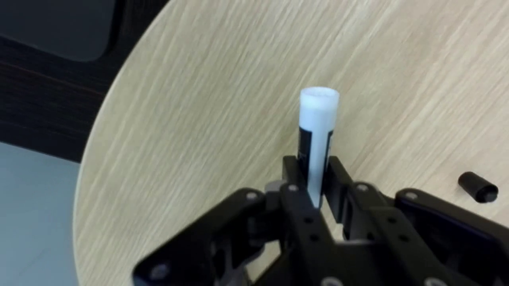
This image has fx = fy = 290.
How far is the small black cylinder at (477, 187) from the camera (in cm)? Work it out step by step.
Physical size ≈ 1.8 cm
Opposite edges: (472, 197), (483, 178)
Apparent size = √((483 − 472)² + (197 − 178)²) = 22 px
Distance = focal length × physical size ÷ apparent size = 290 × 1.8 ÷ 22 = 23.7 cm
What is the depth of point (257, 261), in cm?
28.0
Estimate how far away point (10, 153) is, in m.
0.865
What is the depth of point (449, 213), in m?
0.108
